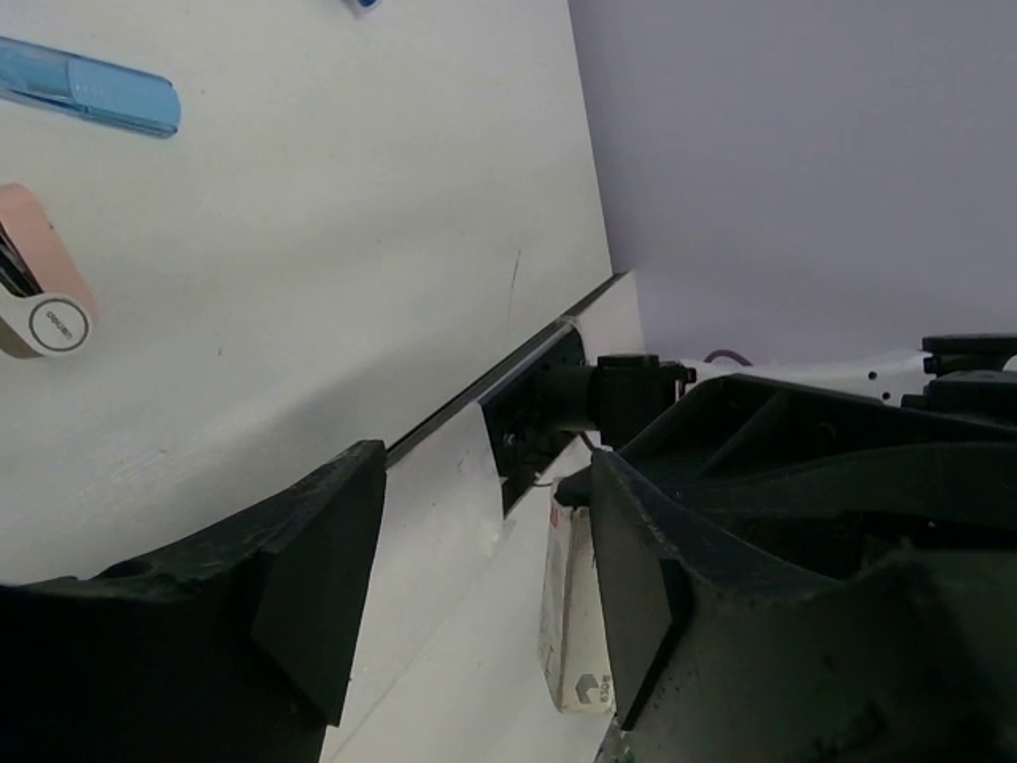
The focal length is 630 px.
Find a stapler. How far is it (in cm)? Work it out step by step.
Location: (48, 302)
Edges: (47, 220), (47, 356)
Span in the image = 356 - 220 = 136 px
True span ≈ 5.4 cm
Distance from the camera = focal length · true span / span in the image = 630 · 5.4 / 136 = 25.0 cm
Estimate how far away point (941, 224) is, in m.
0.640
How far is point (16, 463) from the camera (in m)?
0.253
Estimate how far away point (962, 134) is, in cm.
60.1
